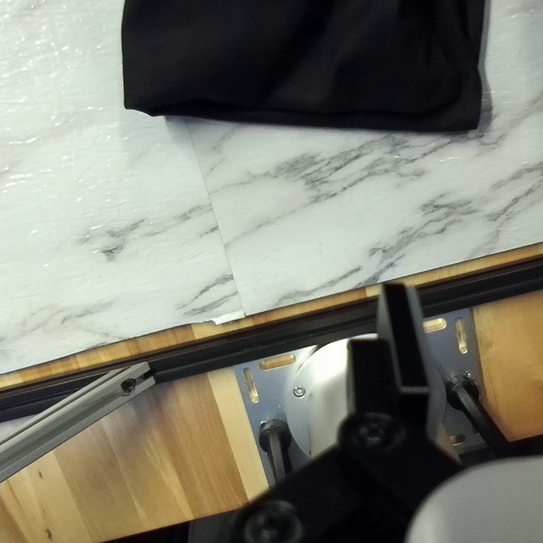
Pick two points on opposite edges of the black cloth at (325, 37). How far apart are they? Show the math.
True size ≈ 22.9 cm
Opposite edges: (122, 37), (481, 37)
Size in the image = 481 - 122 = 359 px
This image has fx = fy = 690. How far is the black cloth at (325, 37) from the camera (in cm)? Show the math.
Distance = focal length × true size / size in the image = 690 × 22.9 / 359 = 44.0 cm
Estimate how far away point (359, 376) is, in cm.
12.6
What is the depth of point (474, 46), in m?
0.45
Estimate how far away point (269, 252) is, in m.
0.49
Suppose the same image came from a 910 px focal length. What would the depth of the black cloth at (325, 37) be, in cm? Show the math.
Distance = focal length × true size / size in the image = 910 × 22.9 / 359 = 58.0 cm
